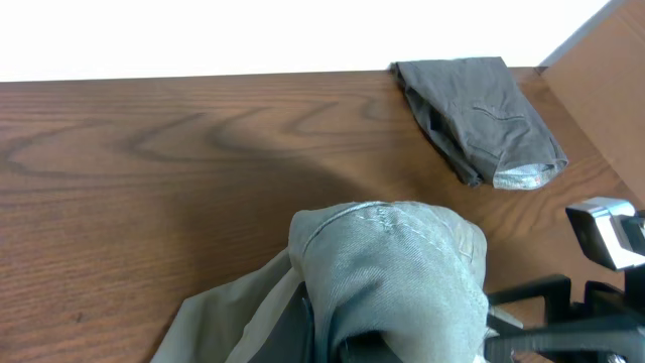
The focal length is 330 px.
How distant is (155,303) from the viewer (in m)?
0.307

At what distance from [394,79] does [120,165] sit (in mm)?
456

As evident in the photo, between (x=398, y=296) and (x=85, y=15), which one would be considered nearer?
(x=398, y=296)

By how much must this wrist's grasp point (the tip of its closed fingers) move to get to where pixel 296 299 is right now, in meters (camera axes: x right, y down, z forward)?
(-0.006, -0.005, -0.015)

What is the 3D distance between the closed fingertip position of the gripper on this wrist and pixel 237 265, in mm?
276

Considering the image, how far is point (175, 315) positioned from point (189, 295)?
0.80 inches

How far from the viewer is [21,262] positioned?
0.288 m

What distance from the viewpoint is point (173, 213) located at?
13.86 inches

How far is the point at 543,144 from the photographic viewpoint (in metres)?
0.542

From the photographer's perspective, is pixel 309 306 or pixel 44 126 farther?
pixel 44 126

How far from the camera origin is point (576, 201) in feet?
1.980

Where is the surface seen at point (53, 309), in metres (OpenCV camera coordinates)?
(-0.234, 0.110, 0.280)

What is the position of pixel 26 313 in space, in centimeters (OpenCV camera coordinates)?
(-25.1, 11.1, 27.3)

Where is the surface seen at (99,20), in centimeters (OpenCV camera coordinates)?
(-23.8, -16.9, 34.1)

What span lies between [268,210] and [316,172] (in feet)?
0.287

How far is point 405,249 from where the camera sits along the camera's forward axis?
0.269 ft

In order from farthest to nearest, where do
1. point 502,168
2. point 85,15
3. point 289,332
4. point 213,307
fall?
point 502,168, point 85,15, point 213,307, point 289,332

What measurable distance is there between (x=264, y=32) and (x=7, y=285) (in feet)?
1.236

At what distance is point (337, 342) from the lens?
0.209 ft

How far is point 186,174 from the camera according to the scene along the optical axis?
37.8 centimetres

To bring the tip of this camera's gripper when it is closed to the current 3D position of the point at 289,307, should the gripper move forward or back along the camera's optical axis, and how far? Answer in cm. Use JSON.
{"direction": "back", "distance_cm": 1.8}

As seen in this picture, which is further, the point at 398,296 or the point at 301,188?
the point at 301,188

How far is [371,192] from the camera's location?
0.456 m

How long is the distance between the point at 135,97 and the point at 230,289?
0.266 m

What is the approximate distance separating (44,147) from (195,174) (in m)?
0.151

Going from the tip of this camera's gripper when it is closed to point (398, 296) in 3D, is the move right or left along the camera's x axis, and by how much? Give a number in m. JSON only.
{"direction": "right", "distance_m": 0.018}

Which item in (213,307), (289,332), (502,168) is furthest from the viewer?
(502,168)
